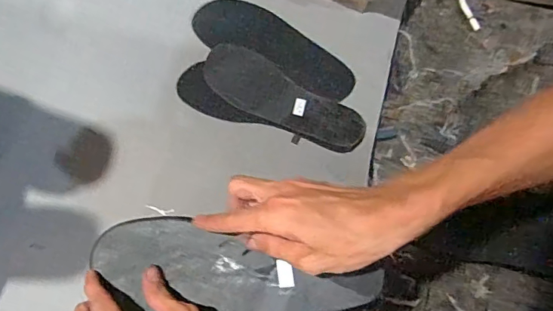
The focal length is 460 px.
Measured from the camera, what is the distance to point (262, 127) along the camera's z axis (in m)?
0.602

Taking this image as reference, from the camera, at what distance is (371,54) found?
661mm

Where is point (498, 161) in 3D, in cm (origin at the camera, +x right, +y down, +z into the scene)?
(16.5, 0.5, 36.8)

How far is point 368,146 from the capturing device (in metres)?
0.615

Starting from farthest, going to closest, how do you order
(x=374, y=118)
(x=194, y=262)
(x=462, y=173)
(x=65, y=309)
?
(x=374, y=118) > (x=65, y=309) > (x=194, y=262) > (x=462, y=173)

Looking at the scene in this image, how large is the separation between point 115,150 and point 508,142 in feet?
1.423

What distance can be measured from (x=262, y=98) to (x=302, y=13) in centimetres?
14.8

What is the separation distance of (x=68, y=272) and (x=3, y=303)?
0.297 feet

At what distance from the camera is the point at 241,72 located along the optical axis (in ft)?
2.074

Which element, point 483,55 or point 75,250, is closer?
point 75,250

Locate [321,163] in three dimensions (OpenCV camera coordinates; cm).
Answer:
(5.6, 1.1, 60.6)

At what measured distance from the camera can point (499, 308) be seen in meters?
0.560

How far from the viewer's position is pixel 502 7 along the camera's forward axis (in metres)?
0.695

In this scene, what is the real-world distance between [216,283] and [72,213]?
250 millimetres

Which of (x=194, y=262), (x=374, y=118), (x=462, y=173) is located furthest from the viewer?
(x=374, y=118)

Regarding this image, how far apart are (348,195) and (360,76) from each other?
315 millimetres

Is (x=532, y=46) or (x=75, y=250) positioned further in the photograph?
(x=532, y=46)

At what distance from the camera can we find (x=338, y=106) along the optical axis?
2.053 ft

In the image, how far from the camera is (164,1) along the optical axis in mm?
659

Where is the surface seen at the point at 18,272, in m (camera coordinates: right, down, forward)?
(-0.314, 0.142, 0.529)

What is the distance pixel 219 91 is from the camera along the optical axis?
0.616 m

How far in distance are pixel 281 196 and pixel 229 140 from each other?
241 millimetres
